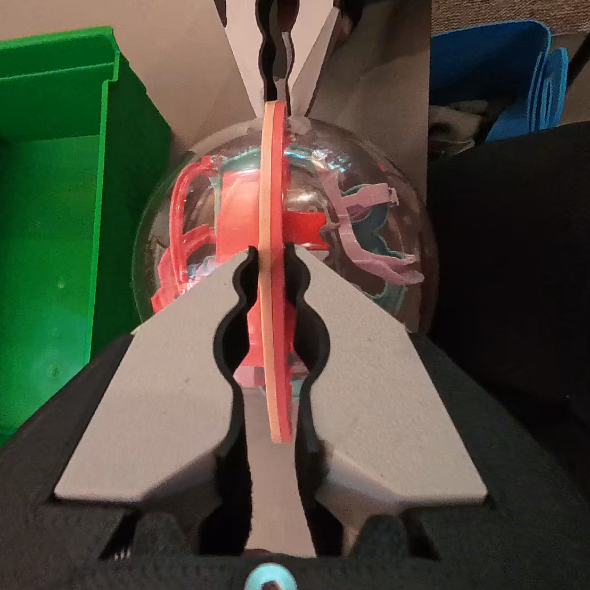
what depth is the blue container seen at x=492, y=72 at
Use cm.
85.4 cm
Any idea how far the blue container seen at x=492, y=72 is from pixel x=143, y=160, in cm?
80.9 cm
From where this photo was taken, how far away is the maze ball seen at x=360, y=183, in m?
0.171 m
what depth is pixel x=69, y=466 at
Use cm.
6.5 cm
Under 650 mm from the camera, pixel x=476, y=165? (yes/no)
yes
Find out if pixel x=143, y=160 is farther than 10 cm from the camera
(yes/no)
yes
